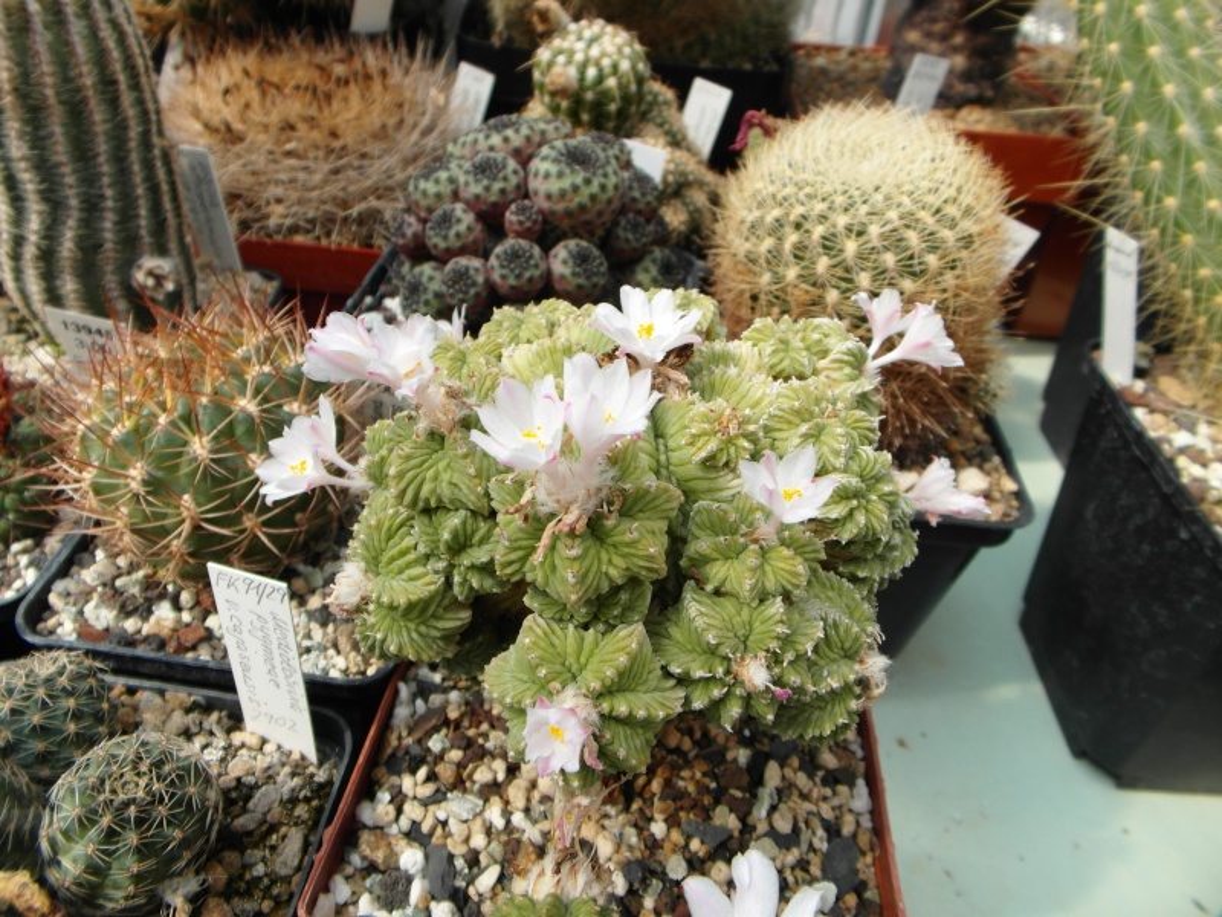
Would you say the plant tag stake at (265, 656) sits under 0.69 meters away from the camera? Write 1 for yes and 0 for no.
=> 1
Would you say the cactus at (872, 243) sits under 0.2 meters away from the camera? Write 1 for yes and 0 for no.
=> 0
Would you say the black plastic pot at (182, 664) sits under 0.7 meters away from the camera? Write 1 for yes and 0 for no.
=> 1
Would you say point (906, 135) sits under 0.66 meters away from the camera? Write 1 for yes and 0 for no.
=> 1
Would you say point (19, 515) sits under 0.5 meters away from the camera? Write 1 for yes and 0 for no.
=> 1
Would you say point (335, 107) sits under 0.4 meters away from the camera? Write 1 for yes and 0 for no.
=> 0
